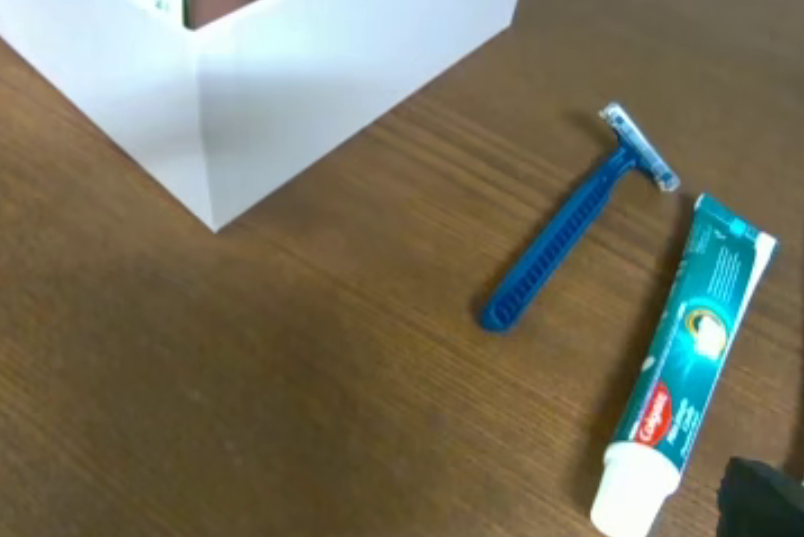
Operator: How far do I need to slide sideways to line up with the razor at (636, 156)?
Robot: Roughly 12.6cm right for the razor at (636, 156).
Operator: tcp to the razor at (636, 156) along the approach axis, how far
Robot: 22.1cm more.
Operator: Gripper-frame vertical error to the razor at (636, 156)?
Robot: Move the gripper 2.3cm down.
